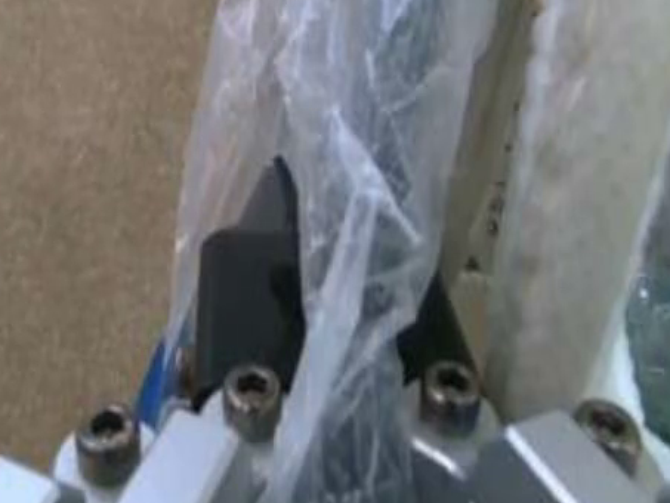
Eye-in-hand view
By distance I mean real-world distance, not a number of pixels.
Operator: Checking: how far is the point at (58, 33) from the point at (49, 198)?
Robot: approximately 0.102 m
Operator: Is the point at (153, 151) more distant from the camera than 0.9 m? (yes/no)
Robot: no
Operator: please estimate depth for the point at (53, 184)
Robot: approximately 0.432 m
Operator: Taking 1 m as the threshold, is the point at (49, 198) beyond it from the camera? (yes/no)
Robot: no
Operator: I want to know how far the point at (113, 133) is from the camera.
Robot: approximately 0.462 m
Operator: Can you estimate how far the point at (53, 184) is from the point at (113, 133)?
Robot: approximately 0.049 m
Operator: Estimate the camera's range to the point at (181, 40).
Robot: approximately 0.515 m
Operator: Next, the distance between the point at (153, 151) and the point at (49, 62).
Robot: approximately 0.084 m
